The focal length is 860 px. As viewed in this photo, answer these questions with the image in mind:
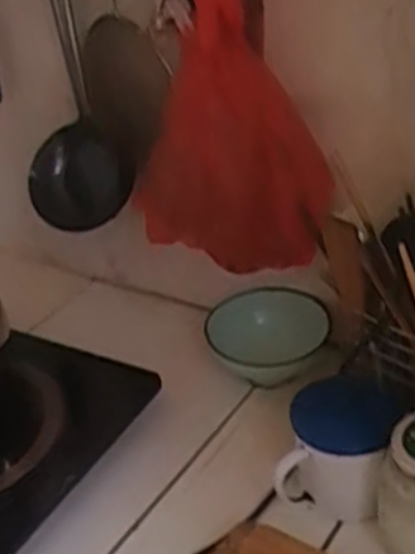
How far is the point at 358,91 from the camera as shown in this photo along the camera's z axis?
30.80 inches

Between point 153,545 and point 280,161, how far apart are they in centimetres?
35.4

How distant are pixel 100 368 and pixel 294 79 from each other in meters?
0.343

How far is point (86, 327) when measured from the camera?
3.370ft

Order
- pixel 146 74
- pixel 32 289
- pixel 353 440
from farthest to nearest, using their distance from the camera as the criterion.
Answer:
pixel 32 289 > pixel 146 74 > pixel 353 440

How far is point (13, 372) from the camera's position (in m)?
0.867

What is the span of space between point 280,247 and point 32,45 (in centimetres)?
39.6

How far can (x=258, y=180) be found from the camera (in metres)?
0.747

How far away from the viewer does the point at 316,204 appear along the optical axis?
2.619 feet

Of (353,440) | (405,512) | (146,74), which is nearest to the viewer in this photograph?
(405,512)

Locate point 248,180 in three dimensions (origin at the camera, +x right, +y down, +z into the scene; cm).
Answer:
(3.5, -8.1, 74.3)

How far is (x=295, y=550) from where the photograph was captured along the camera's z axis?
0.661m

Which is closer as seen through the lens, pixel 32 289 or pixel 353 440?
pixel 353 440

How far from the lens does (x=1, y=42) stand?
0.963 meters

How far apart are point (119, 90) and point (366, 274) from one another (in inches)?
11.78

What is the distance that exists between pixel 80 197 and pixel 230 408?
28.2 centimetres

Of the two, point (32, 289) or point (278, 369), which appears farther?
point (32, 289)

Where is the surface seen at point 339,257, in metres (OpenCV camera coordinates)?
(0.112, -0.016, 0.727)

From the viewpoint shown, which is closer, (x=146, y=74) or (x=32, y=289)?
(x=146, y=74)

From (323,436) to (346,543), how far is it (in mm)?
101

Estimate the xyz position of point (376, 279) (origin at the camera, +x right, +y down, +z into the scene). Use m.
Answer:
(0.138, 0.002, 0.702)

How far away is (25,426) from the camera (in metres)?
0.867

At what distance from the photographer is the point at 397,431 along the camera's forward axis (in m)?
0.645
